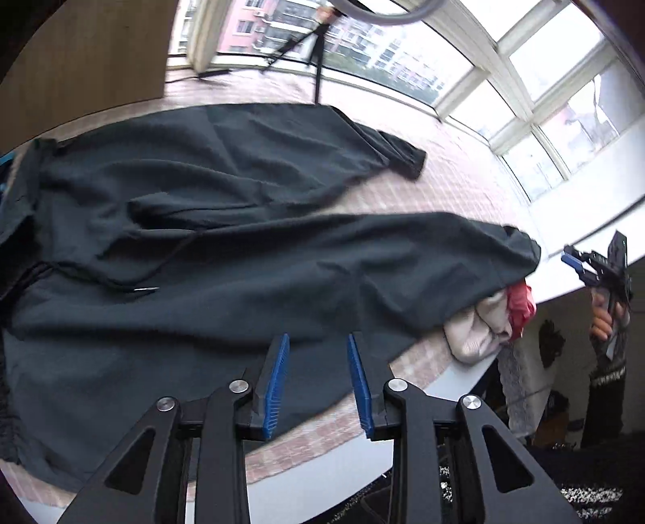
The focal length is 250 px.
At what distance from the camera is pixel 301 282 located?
0.826 ft

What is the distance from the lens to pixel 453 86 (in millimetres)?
626

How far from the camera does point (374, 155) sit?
383 millimetres

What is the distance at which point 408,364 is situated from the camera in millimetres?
283

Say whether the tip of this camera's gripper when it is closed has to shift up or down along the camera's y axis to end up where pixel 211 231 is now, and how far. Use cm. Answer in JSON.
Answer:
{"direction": "up", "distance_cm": 7.4}

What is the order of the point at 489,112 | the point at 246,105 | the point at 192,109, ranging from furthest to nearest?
the point at 489,112, the point at 246,105, the point at 192,109

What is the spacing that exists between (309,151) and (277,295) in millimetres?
224

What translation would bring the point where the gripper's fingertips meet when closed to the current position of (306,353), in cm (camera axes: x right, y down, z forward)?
(-1.3, 4.5, 10.7)

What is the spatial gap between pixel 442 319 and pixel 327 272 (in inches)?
7.10

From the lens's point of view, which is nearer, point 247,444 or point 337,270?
point 247,444

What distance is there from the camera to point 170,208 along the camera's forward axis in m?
0.216

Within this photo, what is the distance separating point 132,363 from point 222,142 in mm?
281

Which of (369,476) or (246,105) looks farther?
(246,105)

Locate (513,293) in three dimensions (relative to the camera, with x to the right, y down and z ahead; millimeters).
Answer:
(334, 36, 330)

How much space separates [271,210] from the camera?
0.265 meters

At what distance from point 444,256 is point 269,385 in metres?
0.322

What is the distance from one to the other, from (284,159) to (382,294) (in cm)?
21.8

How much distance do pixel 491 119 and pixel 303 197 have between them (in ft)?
4.014

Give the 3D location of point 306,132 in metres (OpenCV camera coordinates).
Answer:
(-0.020, -0.224, 0.348)

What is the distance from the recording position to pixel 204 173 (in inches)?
9.69

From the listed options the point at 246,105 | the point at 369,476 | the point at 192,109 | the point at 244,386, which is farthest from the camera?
the point at 246,105

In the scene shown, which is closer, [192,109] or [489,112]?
[192,109]

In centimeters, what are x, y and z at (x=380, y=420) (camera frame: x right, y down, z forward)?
(1.9, 4.5, 6.5)

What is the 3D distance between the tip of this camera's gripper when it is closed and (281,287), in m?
0.119

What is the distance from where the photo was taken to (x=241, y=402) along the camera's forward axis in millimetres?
70

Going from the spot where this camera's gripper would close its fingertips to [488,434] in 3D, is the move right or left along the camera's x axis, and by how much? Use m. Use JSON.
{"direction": "right", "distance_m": 0.052}

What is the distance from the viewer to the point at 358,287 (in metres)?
0.274
